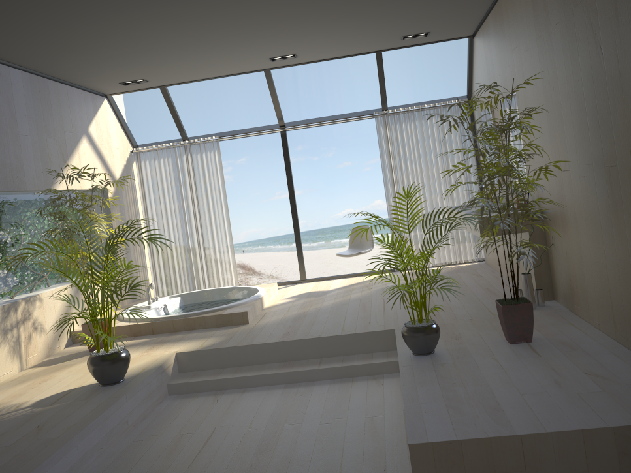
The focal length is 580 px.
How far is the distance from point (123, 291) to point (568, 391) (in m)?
5.48

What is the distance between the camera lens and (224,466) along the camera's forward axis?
3.28m

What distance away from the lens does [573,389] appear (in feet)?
9.83

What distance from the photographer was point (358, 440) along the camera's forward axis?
3374mm

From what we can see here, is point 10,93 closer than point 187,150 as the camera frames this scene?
Yes

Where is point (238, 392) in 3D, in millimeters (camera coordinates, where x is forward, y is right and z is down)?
(4511, -592, 1190)

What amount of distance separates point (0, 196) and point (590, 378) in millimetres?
4771

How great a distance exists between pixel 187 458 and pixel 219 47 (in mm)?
3925

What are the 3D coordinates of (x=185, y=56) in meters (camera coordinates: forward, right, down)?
(5.88, -1.34, -1.86)

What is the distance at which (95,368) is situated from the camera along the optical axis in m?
4.14

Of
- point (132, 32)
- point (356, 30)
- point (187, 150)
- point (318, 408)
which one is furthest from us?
point (187, 150)

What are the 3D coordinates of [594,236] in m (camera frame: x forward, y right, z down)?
(3.75, 1.80, 0.00)

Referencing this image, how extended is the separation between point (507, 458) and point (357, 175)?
1546cm

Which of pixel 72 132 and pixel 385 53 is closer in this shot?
pixel 72 132

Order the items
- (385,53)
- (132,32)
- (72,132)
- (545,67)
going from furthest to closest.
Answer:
(385,53) > (72,132) > (132,32) > (545,67)

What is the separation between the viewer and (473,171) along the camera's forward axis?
734 centimetres

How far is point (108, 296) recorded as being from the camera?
3.92 meters

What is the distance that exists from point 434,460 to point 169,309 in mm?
4761

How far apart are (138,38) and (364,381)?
11.5 feet

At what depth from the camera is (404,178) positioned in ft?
24.3

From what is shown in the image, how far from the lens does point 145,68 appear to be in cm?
616

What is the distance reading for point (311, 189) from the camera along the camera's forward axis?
58.8ft

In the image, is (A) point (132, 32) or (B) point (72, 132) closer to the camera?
(A) point (132, 32)
